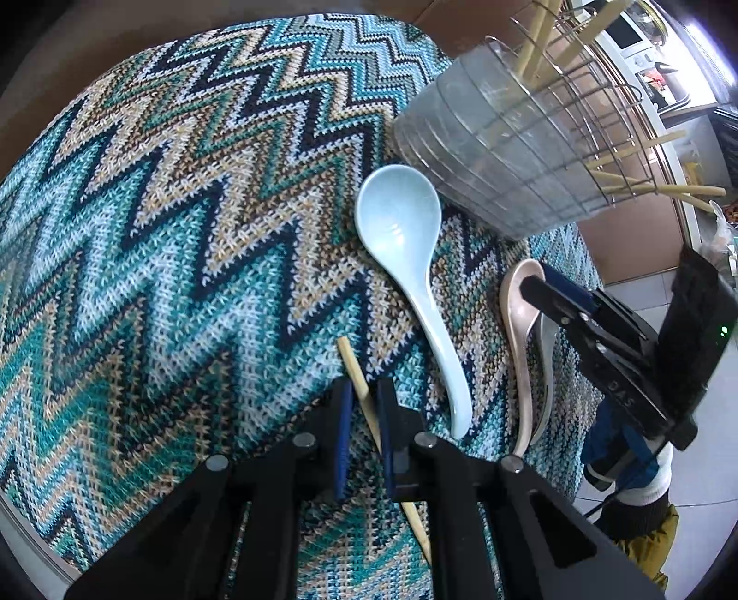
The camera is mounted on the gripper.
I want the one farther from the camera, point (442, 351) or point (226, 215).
point (442, 351)

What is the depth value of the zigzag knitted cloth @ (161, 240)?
3.5 inches

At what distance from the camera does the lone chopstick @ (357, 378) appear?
4.7 inches

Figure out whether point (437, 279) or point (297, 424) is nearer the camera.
point (297, 424)

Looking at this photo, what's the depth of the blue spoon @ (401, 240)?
5.2 inches

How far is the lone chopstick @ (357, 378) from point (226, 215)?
3.5 inches

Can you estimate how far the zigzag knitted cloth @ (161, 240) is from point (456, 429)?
6.6 inches

